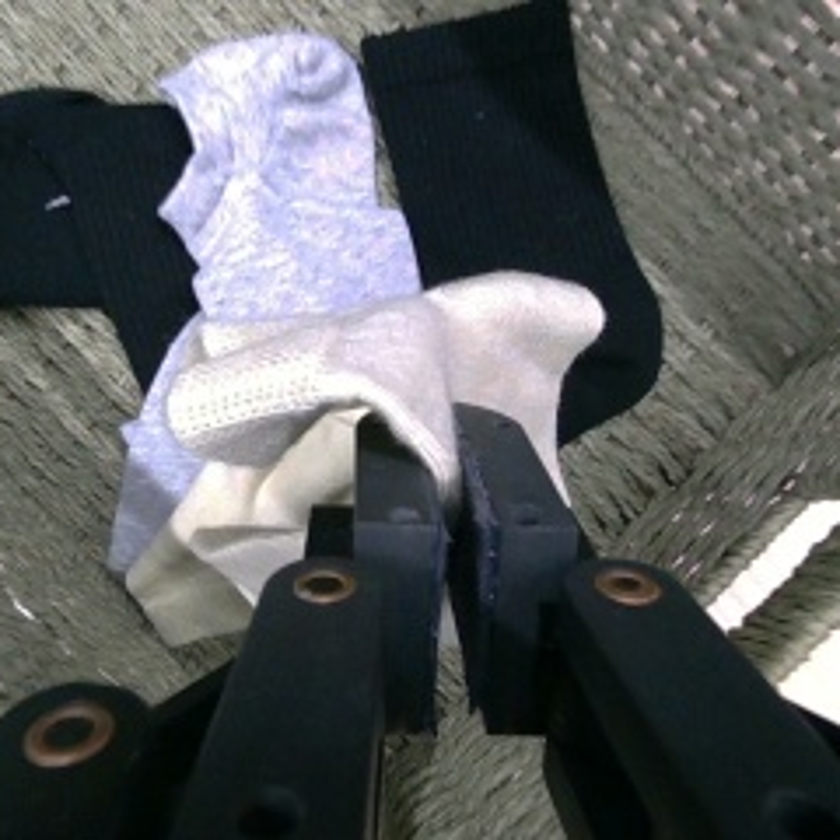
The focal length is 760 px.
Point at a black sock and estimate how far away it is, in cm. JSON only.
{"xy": [50, 166], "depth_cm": 25.0}
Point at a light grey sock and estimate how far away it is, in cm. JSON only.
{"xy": [302, 253], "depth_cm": 24.7}
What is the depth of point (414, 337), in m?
0.122
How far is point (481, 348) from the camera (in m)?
0.149
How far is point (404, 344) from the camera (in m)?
0.117
